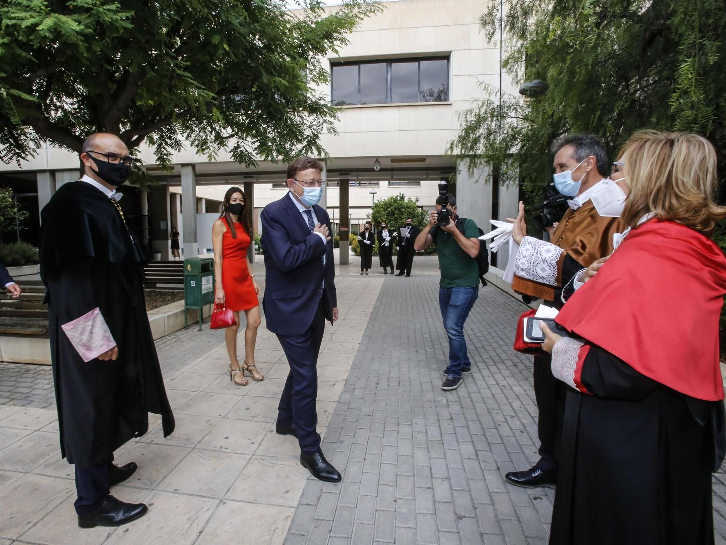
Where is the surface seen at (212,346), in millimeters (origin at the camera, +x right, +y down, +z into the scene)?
(-2097, 1037, 6090)

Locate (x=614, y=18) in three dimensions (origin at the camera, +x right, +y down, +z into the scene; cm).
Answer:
(269, -273, 476)

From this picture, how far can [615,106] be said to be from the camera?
5115mm

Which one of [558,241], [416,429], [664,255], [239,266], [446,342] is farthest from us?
[446,342]

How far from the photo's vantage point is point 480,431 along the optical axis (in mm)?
3636

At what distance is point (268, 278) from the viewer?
3051 mm

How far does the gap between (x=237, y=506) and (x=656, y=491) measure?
85.8 inches

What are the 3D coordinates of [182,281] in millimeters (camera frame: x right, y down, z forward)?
(-4003, 211, 9675)

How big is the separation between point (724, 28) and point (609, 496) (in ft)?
12.4

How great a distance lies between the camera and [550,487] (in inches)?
112

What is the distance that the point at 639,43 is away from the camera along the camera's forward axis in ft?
15.9

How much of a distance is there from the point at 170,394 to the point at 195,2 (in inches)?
164

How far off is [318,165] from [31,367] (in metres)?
4.54

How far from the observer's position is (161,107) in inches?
293

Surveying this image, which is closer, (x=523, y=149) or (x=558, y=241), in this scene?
(x=558, y=241)

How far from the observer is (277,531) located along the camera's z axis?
2407mm

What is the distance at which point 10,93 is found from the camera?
4721 mm

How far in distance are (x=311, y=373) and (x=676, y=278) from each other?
2.13 meters

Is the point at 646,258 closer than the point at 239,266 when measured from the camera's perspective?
Yes

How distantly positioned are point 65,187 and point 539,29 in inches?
246

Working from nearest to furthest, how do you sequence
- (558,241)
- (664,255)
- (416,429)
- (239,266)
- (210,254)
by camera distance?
(664,255)
(558,241)
(416,429)
(239,266)
(210,254)

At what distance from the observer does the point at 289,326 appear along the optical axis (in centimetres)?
289

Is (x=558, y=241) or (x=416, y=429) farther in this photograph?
(x=416, y=429)
